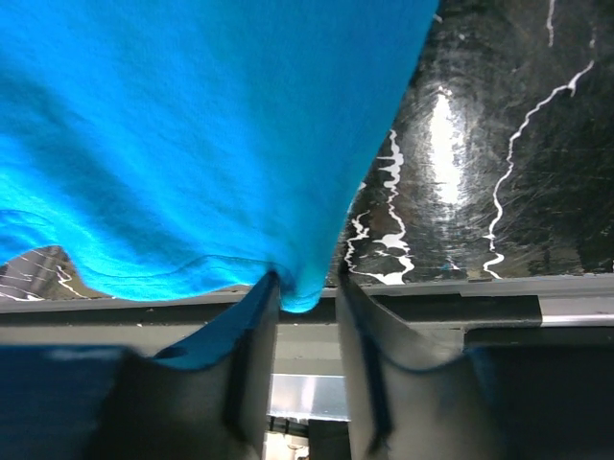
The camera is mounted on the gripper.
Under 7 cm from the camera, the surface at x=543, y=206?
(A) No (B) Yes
A
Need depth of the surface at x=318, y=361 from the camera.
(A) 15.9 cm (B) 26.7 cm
B
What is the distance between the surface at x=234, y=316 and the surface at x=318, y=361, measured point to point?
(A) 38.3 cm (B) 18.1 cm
B
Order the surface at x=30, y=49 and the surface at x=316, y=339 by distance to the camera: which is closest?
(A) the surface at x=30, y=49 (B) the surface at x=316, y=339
A
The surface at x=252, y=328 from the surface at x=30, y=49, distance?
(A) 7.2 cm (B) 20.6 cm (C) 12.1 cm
A
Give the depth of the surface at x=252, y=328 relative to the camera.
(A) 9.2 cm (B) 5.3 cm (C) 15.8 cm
A
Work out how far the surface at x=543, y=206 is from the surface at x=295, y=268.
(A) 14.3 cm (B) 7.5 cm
B
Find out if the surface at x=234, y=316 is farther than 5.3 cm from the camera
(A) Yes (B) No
A
